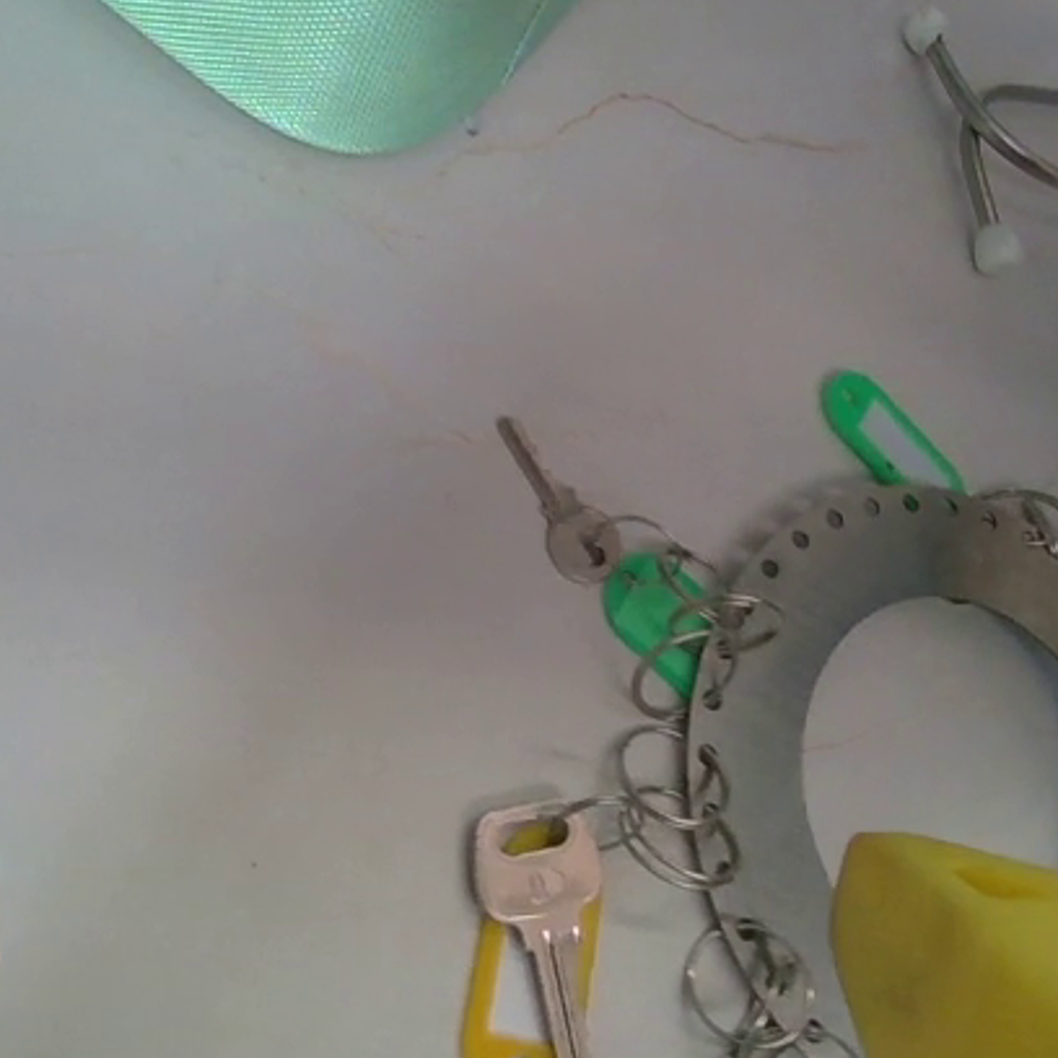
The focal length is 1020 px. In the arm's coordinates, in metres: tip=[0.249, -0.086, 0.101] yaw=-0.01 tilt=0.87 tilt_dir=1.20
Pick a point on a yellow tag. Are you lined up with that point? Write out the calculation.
Yellow tag: at (491, 1046)
Where the gripper would land if it went straight down: (211, 885)
Error right in the image ≈ 0.051 m
Error up in the image ≈ -0.026 m
Image right, in the arm's axes = (cos(yaw), sin(yaw)) = (cos(-0.01), sin(-0.01)) = (1.000, -0.010)
Image up, in the arm's axes = (-sin(yaw), cos(yaw)) = (0.010, 1.000)
Move = error right × image right + error up × image up = 0.051 × (1.000, -0.010) + (-0.026) × (0.010, 1.000) = (0.051, -0.027) m
Goal = tip + move = (0.249, -0.086) + (0.051, -0.027) = (0.300, -0.113) m
Length of the move = √(0.051² + (-0.027)²) = 0.058 m
Lined up (within 0.02 m)? 0.058 ≥ 0.02, so no
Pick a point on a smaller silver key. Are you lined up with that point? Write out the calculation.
Smaller silver key: at (545, 493)
Where the gripper would land if it went straight down: (211, 885)
Error right in the image ≈ 0.067 m
Error up in the image ≈ 0.078 m
Image right, in the arm's axes = (cos(yaw), sin(yaw)) = (cos(-0.01), sin(-0.01)) = (1.000, -0.010)
Image up, in the arm's axes = (-sin(yaw), cos(yaw)) = (0.010, 1.000)
Move = error right × image right + error up × image up = 0.067 × (1.000, -0.010) + 0.078 × (0.010, 1.000) = (0.068, 0.077) m
Goal = tip + move = (0.249, -0.086) + (0.068, 0.077) = (0.317, -0.009) m
Length of the move = √(0.068² + 0.077²) = 0.103 m
Lined up (within 0.02 m)? 0.103 ≥ 0.02, so no
